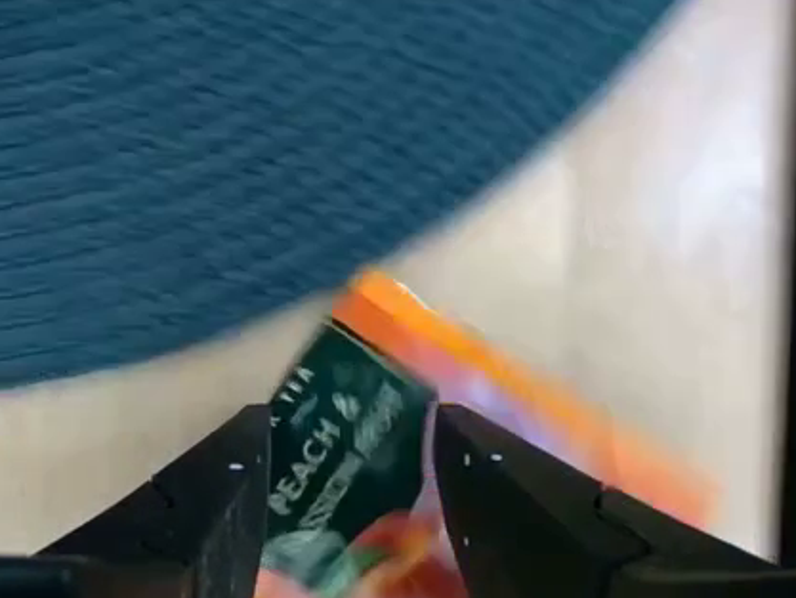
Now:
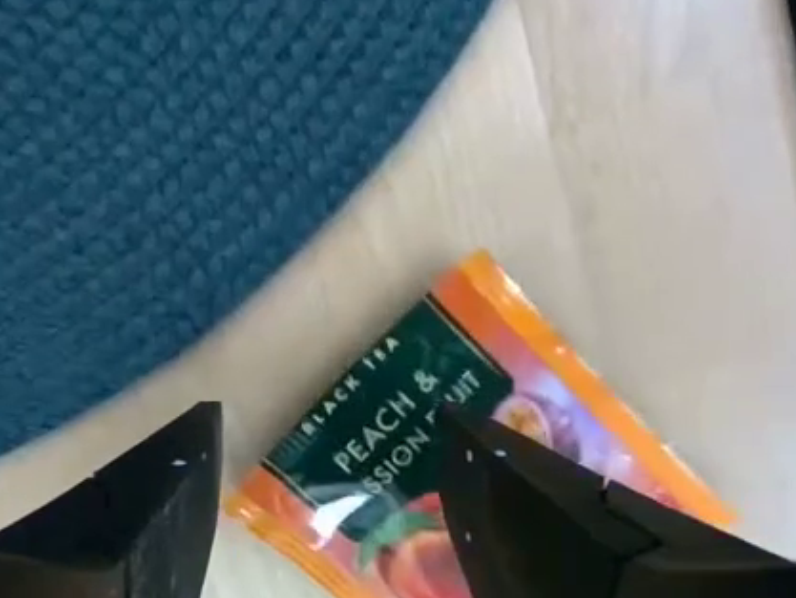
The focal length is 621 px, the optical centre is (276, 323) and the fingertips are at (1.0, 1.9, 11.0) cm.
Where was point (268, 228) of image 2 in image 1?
[288, 265]
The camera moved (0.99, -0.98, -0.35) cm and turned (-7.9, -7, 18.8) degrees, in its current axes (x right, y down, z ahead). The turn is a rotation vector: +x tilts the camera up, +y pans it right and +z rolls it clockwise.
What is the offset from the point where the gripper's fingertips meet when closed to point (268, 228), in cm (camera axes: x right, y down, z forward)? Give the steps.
Match in image 1: (288, 265)
Lens distortion: small
With the camera's turn undone = (288, 265) rotated by (7.9, 7, -18.8) degrees = (330, 164)
Parallax in y = 164 − 228 = -64 px
Pixels from centre = 164 − 323 = -159 px
Depth = (focal length × move down − pixels from centre × move ahead) / parallax = (621 × (-0.98) − (-159) × (-0.35)) / (-64) = (-608.58 − 55.65) / (-64) = -664.23 / (-64) = 10.4 cm
Right of the camera = (x − centre x) × depth / focal length = (268 − 276) × 10.4 / 621 = -0.1 cm
Down from the camera = (y − centre y) × depth / focal length = (228 − 323) × 10.4 / 621 = -1.6 cm
Offset = (right, down, depth) − fingertips = (-0.1, -1.6, 10.4) − (1.0, 1.9, 11.0) = (-1.1, -3.5, -0.6) cm
Would the fingertips close on that exact spot? no
